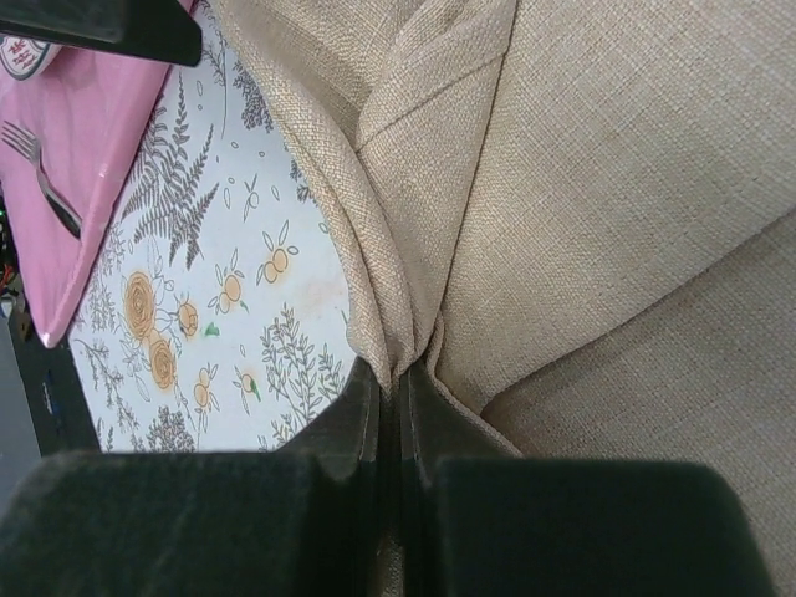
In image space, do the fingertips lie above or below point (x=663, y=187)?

below

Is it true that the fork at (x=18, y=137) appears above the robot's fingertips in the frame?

yes

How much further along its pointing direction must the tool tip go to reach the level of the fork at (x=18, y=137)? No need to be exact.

0.27 m

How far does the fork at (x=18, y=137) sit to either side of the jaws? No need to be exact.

left by 0.30 m

